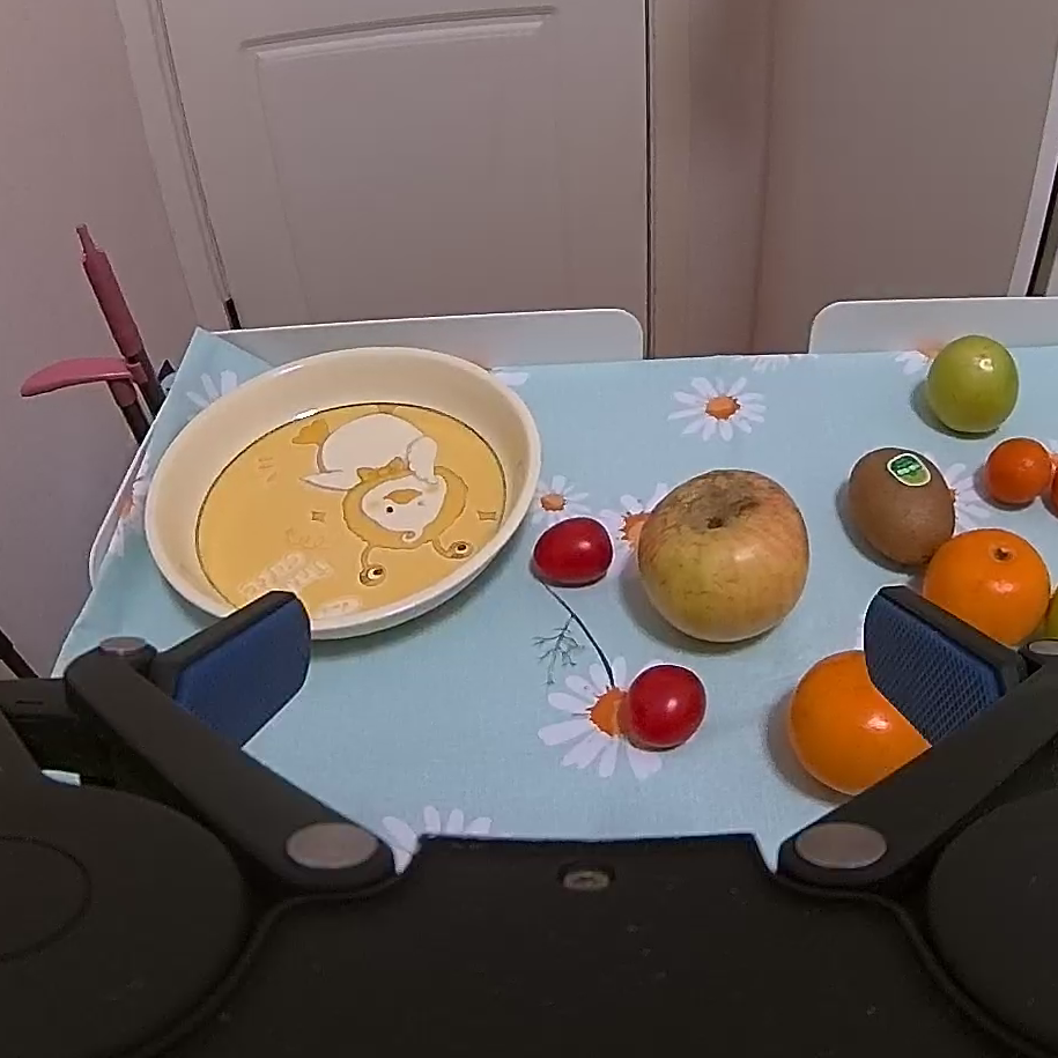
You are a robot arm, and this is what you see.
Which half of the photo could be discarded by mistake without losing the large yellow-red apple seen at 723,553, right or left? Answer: left
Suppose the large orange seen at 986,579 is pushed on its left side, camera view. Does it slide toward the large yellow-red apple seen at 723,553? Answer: no
